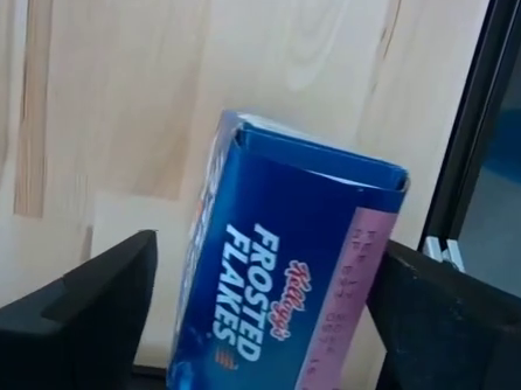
Question: Does the hand's line of travel pass the black frame post at (x=480, y=122) at a distance of 50 mm or less? Reply YES or NO.
Answer: NO

